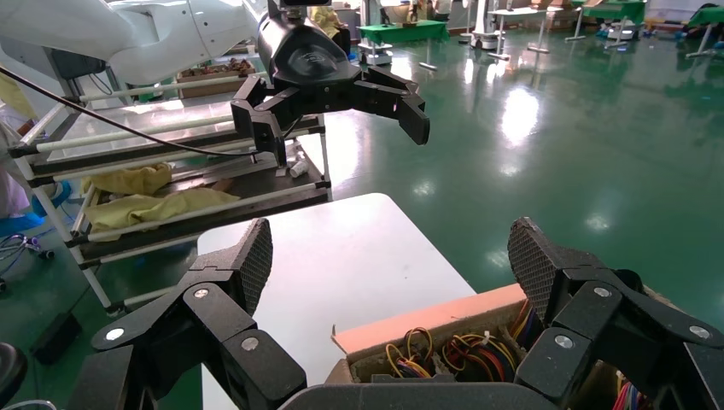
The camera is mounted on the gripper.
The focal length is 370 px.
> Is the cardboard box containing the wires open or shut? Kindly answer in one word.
Open
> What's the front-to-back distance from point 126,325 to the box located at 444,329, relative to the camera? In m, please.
0.340
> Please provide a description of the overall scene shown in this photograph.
The photograph shows a spacious indoor work area with a glossy green floor, viewed from just behind a black robotic gripper. A white table stands in front of the gripper with a cardboard box of colourful wires at its near edge, while another black gripper on a white robotic arm extends in from the upper left. A shelved rack holding yellowish cloth stands to the left, and several tables, some with green coverings, are visible in the background.
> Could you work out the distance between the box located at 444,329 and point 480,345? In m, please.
0.046
